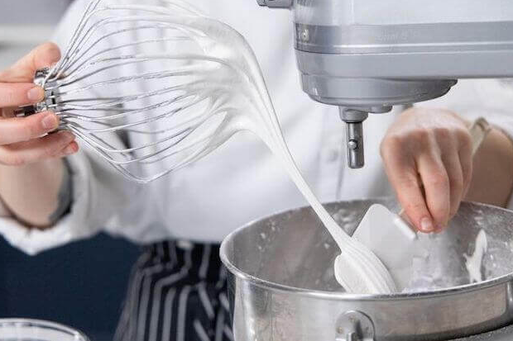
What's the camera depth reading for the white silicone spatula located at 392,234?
~1.57 m
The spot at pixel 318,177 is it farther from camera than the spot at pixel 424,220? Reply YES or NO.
YES
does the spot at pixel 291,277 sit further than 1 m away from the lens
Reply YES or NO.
YES
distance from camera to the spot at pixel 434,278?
~1.67 m
